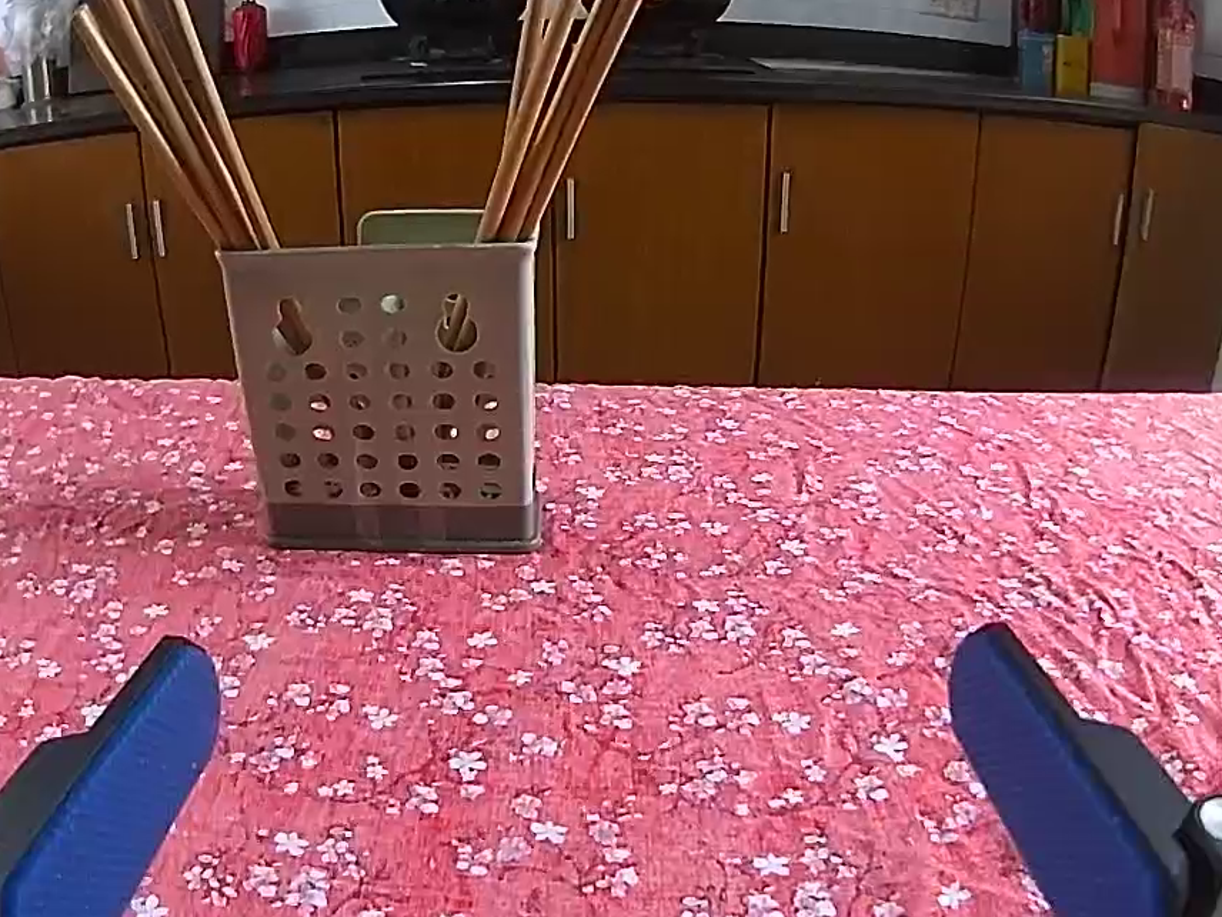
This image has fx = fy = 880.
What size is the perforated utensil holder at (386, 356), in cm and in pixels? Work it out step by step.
Physical span ≈ 16.0 cm
Opposite edges: (376, 213), (383, 550)
Span in the image = √((383 − 376)² + (550 − 213)²) = 337 px
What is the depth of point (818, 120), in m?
1.525
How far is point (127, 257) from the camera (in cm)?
155.2
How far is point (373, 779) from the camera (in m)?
0.275
